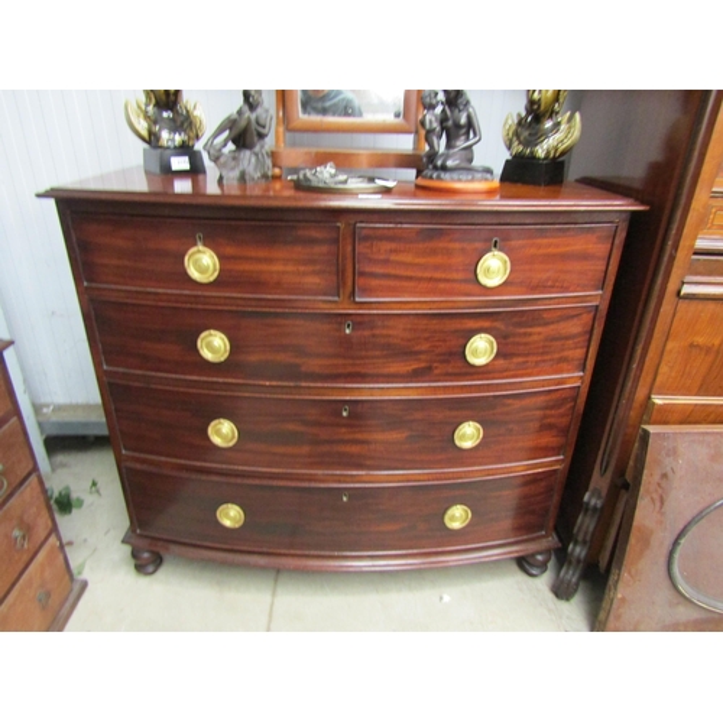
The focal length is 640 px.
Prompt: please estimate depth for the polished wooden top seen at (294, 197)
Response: roughly 1151 mm

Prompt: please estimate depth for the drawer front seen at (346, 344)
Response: roughly 1256 mm

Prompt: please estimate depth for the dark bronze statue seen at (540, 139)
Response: roughly 1365 mm

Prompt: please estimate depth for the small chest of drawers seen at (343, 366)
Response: roughly 1277 mm

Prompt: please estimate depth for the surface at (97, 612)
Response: roughly 1510 mm

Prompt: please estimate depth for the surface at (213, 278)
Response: roughly 1214 mm

